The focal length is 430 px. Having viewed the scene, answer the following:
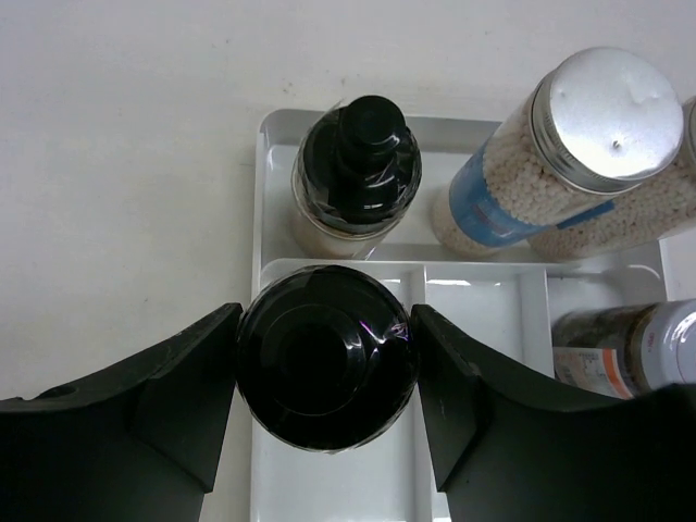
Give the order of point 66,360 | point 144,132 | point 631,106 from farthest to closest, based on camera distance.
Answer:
point 144,132, point 66,360, point 631,106

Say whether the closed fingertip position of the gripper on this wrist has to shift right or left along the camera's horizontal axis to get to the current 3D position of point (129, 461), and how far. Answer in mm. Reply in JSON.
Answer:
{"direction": "left", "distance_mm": 31}

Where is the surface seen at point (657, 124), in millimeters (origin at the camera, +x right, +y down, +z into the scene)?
(125, -56, 165)

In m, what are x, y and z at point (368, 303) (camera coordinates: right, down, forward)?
(0.008, 0.011, 0.128)

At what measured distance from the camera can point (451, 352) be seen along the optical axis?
0.322ft

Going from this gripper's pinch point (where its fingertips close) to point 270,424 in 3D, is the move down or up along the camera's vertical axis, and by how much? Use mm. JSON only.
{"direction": "down", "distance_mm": 29}

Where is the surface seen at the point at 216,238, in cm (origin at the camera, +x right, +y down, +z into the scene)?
(-8.4, -1.9, 29.0)

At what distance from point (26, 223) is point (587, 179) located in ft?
1.069

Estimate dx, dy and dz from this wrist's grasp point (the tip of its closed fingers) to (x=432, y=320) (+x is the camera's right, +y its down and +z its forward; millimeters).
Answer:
(32, -1, -25)

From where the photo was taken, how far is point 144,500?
0.077 m

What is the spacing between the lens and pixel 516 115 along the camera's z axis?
0.621 ft

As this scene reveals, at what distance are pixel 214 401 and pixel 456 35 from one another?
342mm

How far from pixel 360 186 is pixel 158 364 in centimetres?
12.0

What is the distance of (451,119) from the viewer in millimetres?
280

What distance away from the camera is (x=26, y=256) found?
10.82 inches

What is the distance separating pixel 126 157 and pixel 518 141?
25.3 centimetres

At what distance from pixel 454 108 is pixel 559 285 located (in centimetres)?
15.5

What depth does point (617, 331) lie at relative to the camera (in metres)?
0.236

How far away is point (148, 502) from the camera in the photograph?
0.079 metres

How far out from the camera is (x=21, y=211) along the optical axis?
279mm

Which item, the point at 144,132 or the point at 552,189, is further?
the point at 144,132

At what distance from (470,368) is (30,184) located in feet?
1.037

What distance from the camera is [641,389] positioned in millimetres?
218

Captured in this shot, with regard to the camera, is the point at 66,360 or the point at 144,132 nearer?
the point at 66,360

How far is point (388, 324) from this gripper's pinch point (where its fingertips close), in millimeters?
29

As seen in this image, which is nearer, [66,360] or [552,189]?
[552,189]

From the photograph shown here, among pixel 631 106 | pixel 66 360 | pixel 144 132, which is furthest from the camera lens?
pixel 144 132
